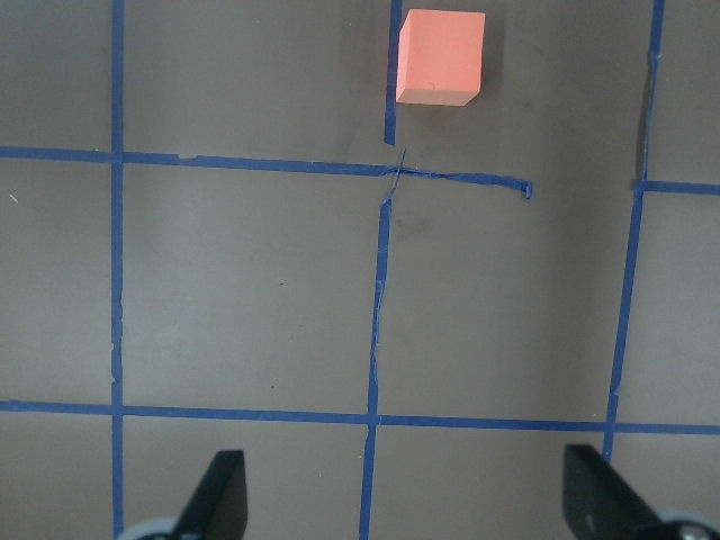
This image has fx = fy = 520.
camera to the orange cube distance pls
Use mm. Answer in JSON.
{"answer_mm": 410}
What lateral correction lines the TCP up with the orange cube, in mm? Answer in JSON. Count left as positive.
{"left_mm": -48}
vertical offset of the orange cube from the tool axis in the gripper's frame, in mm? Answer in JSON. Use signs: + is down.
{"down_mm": -211}
